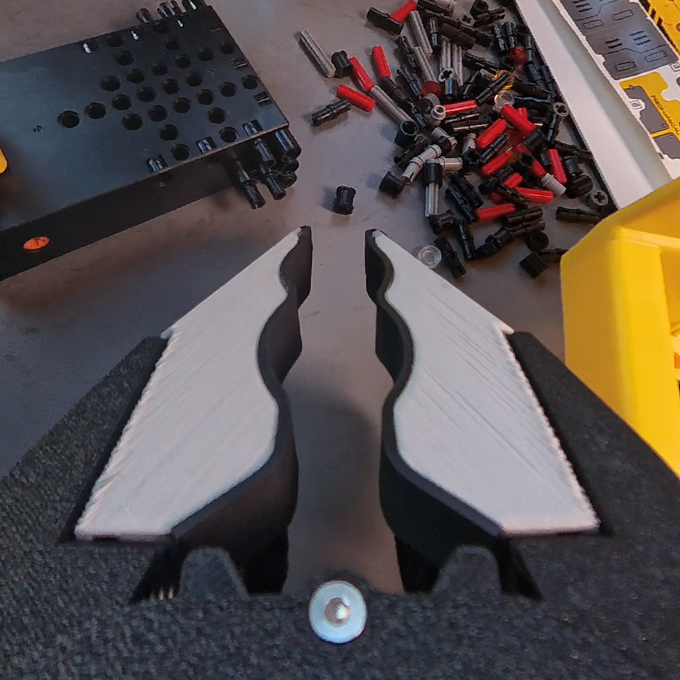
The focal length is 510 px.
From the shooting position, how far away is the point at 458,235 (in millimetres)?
183

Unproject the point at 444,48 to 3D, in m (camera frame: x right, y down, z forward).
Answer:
(0.045, -0.127, 0.205)

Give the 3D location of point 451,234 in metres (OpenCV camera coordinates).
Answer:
(0.042, -0.041, 0.186)

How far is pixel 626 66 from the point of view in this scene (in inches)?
8.36

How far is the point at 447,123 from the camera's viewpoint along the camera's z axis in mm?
193

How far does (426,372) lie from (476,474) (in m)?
0.021

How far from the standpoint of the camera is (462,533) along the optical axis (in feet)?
0.227

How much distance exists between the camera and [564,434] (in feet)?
0.255

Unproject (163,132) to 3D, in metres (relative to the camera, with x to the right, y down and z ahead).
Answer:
(-0.055, -0.066, 0.153)

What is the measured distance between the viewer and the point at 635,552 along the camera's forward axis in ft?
0.211

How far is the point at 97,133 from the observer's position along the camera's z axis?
147 mm

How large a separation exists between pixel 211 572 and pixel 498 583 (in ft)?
0.107

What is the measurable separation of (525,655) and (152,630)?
0.036 meters

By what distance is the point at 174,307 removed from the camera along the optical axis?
163 millimetres

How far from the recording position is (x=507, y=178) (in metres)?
0.193

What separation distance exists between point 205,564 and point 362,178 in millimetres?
154
